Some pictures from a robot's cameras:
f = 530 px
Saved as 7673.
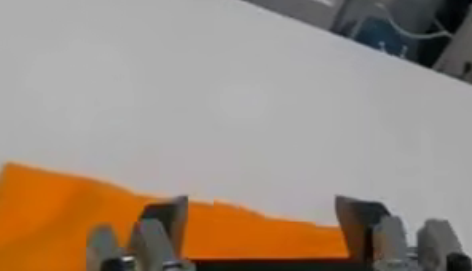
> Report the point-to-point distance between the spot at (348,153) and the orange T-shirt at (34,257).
29.5 centimeters
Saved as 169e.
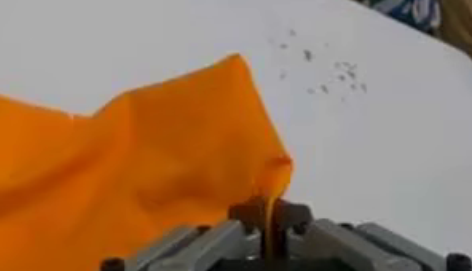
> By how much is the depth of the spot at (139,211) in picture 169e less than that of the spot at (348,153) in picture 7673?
20.9 centimeters
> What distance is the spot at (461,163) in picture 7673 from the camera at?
55.6 centimeters
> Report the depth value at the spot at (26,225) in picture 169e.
26.4 centimeters
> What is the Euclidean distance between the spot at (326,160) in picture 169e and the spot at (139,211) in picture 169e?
19.1 centimeters
